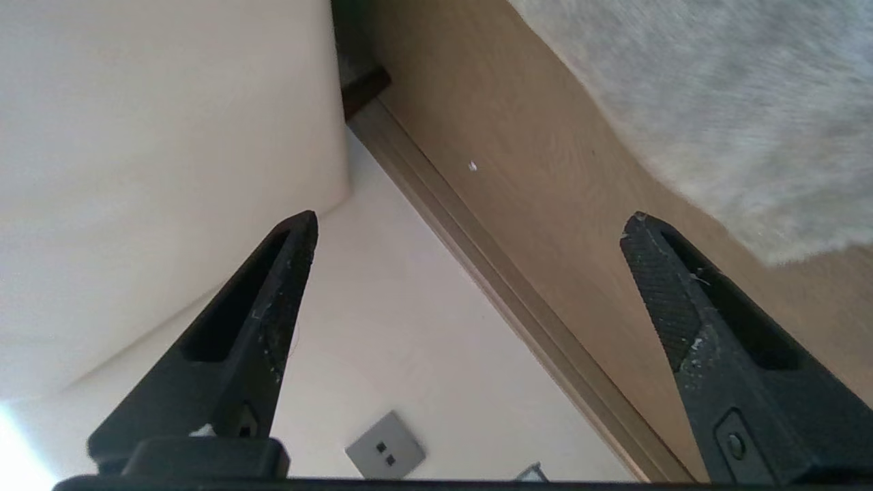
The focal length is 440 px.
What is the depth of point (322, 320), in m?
0.70
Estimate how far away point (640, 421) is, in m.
0.70
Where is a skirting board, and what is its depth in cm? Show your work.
Location: (583, 380)
Endpoints: (502, 315), (533, 290)
Apparent size = √((533 − 502)² + (315 − 290)²) = 40 px
Actual size ≈ 6.7 cm
Distance from the camera = focal length × actual size / apparent size = 440 × 6.7 / 40 = 73.7 cm
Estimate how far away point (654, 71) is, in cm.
33.4
